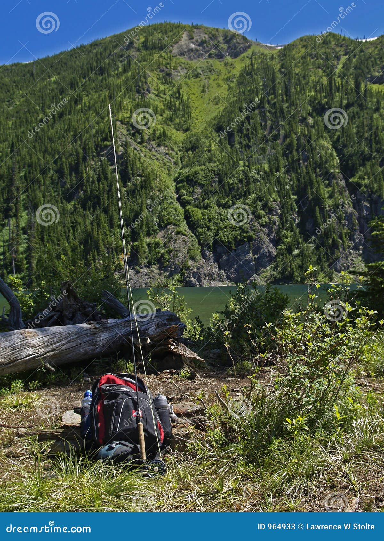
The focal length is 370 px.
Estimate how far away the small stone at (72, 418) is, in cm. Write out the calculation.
Endpoints: (61, 418), (80, 418)
Real span ≈ 21.2 cm
Apparent span = 80 - 61 = 19 px
Distance = focal length × real span / apparent span = 370 × 21.2 / 19 = 412.8 cm
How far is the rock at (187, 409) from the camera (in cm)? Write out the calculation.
Endpoints: (174, 411), (205, 408)
Real span ≈ 35.1 cm
Apparent span = √((205 - 174)² + (411 - 408)²) = 31 px
Distance = focal length × real span / apparent span = 370 × 35.1 / 31 = 418.9 cm
